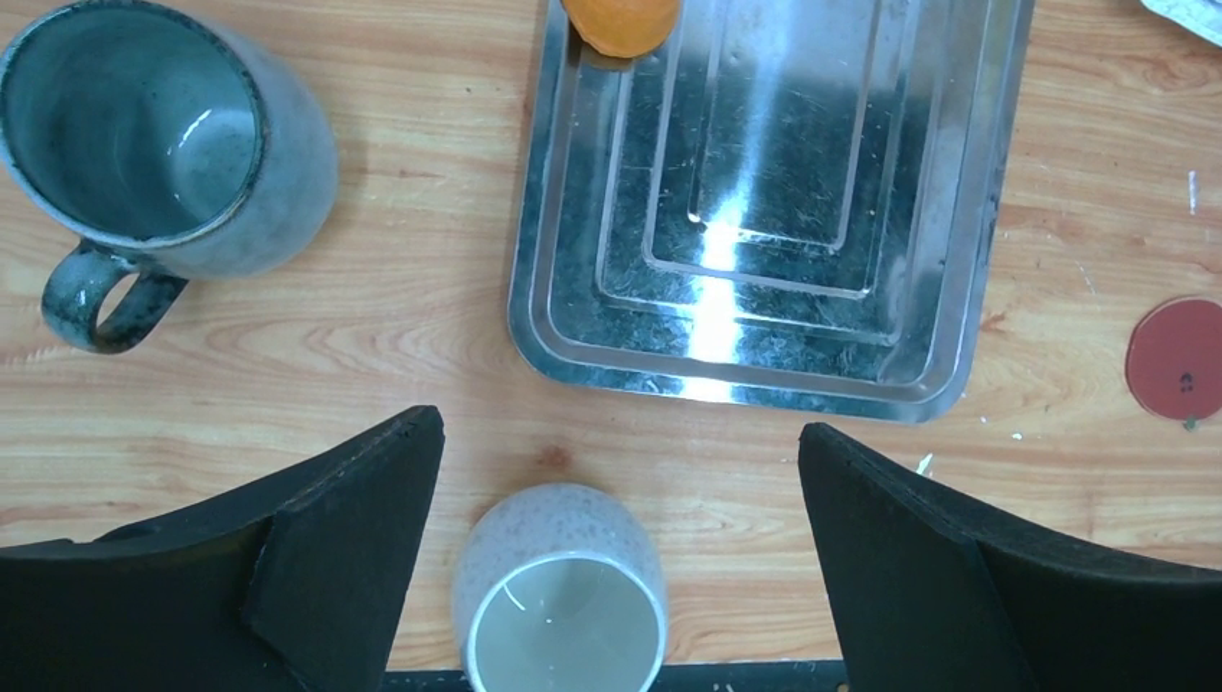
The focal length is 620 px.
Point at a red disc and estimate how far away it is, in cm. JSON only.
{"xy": [1173, 364], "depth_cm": 38.7}
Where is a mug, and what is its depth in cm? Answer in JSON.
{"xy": [558, 606], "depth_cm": 32.1}
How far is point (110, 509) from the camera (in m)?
0.287
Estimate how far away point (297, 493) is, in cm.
9.1
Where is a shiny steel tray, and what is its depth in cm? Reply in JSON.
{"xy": [761, 191], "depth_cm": 33.0}
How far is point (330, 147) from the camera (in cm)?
25.6
